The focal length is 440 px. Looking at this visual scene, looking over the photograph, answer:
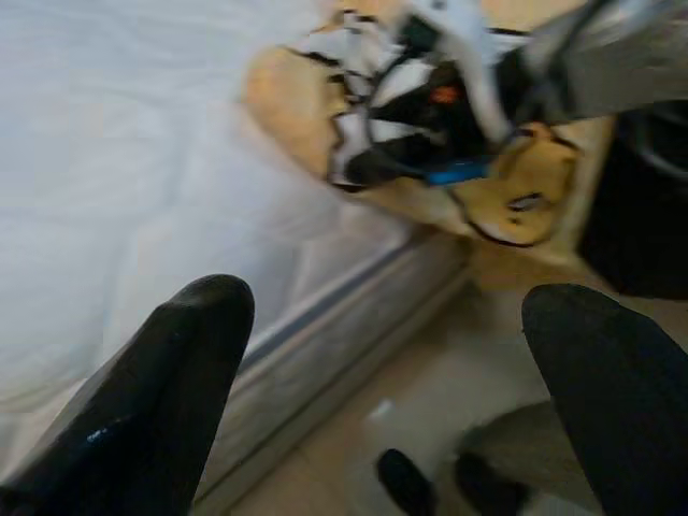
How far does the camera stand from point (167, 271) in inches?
10.38

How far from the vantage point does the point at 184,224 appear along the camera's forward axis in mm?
278

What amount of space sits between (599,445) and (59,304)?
0.251m

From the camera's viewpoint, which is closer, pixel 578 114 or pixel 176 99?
pixel 578 114

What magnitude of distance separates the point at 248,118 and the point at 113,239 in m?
0.134

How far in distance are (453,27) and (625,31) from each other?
82mm

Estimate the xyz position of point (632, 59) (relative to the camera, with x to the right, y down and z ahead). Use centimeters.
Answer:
(13.9, -9.9, 21.4)

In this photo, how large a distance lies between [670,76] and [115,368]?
0.260 meters

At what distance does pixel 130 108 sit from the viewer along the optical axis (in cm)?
30.6

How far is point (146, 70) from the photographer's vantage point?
1.092 ft

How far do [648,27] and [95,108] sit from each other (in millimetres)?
328

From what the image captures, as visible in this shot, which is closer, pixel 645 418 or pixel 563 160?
pixel 645 418

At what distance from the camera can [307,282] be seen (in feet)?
1.074

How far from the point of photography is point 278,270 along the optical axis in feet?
1.015

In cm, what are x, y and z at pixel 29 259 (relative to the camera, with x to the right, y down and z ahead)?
(-17.1, -0.1, 23.5)

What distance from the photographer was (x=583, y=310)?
0.082 metres

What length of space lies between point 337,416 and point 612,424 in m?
0.794

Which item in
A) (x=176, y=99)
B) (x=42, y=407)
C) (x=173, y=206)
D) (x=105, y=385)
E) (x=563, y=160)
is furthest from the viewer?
(x=563, y=160)

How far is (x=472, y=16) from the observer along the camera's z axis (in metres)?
0.244

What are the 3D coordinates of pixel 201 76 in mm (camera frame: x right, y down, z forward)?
(-115, -143, 341)

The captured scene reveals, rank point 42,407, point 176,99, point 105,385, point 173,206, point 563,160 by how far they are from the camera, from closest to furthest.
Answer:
point 105,385, point 42,407, point 173,206, point 176,99, point 563,160

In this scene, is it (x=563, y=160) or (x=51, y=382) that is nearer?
(x=51, y=382)

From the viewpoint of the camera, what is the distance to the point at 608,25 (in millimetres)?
216
